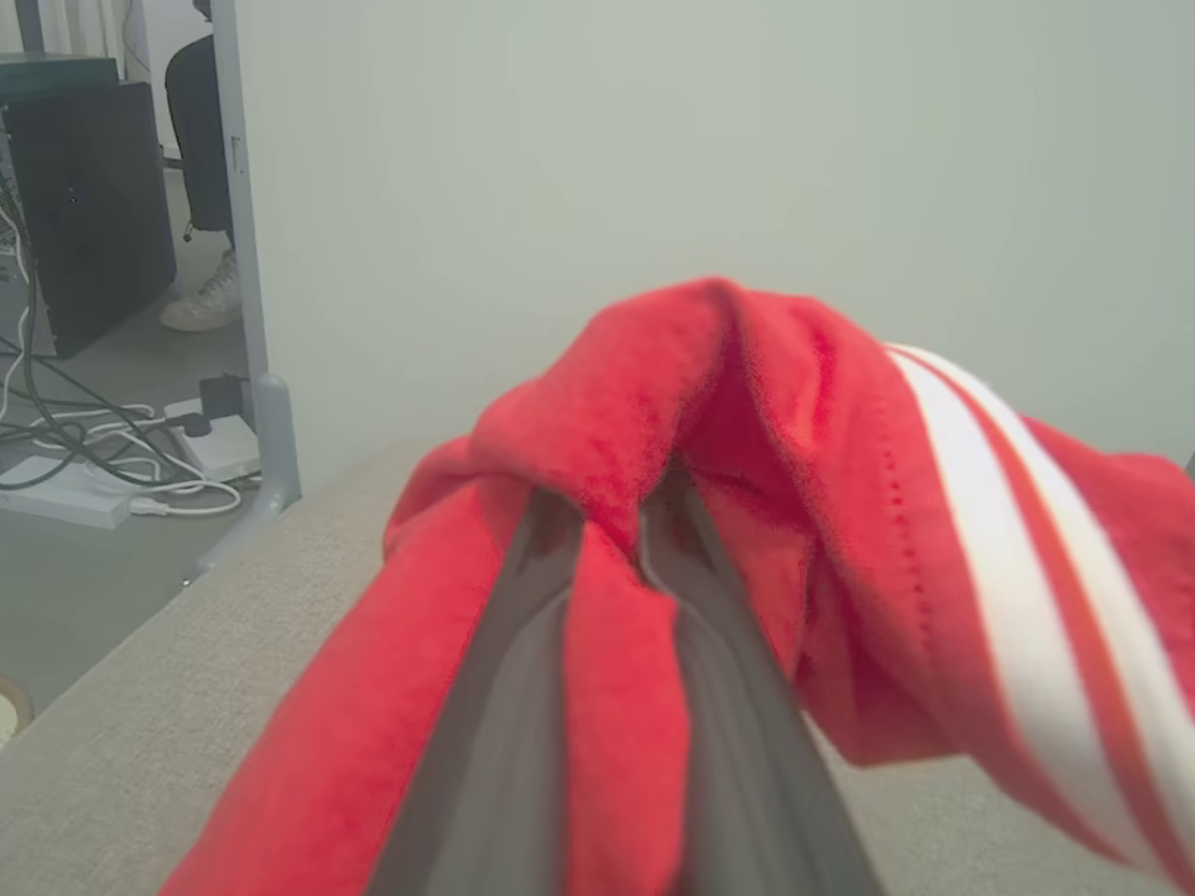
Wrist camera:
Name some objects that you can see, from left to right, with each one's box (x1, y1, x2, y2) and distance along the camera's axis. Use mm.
- white sneaker: [160, 249, 242, 332]; 1533 mm
- white power strip: [164, 400, 261, 482]; 1106 mm

